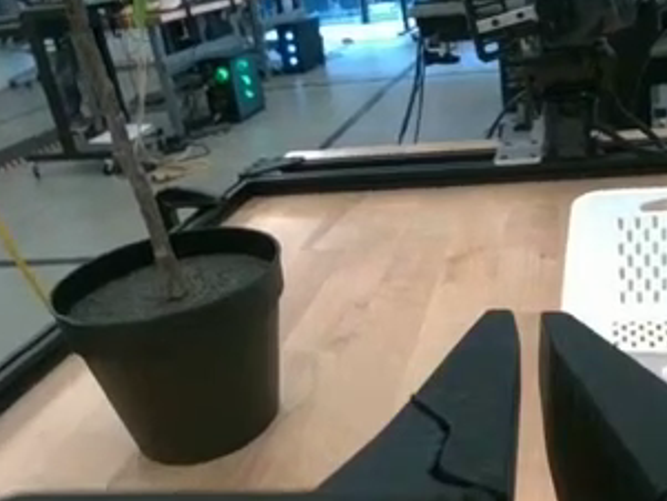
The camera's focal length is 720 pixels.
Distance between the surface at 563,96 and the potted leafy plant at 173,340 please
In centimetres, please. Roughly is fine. My estimate is 51 centimetres.
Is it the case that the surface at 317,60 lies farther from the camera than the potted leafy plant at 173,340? yes
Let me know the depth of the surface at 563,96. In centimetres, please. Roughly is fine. The depth is 71 centimetres.
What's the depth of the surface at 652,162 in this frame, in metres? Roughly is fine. Maybe 0.69 metres.
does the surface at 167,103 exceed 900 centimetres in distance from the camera no
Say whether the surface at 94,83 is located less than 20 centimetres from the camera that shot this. no
